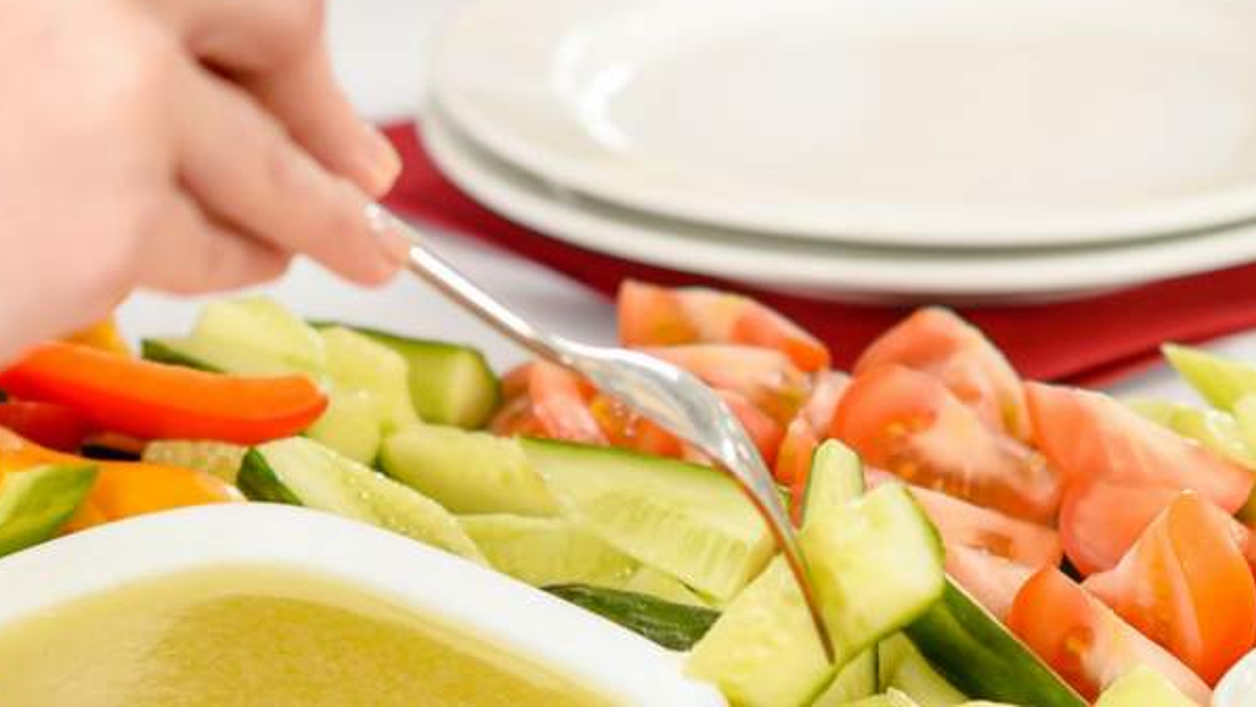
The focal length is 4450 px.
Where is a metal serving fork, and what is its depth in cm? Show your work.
Position in the image: (640, 397)
Opposite edges: (372, 208), (835, 649)
Span in the image = sqrt((835 - 372)^2 + (649 - 208)^2) = 639 px
Actual span ≈ 11.9 cm
Depth = focal length * actual span / span in the image = 4450 * 11.9 / 639 = 82.9 cm
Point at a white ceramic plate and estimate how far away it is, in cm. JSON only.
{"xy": [944, 74], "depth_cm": 127.8}
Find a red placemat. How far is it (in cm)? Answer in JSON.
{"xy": [1129, 317], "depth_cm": 110.6}
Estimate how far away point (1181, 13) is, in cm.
130.4
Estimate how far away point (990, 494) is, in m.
0.93
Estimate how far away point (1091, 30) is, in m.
1.30
